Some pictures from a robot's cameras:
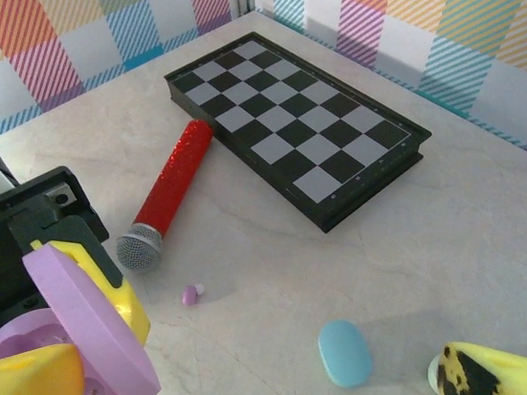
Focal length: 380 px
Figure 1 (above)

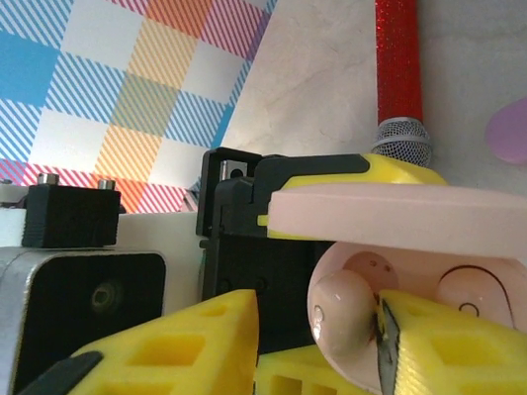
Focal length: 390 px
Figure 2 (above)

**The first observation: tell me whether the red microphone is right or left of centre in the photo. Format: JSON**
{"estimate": "left"}

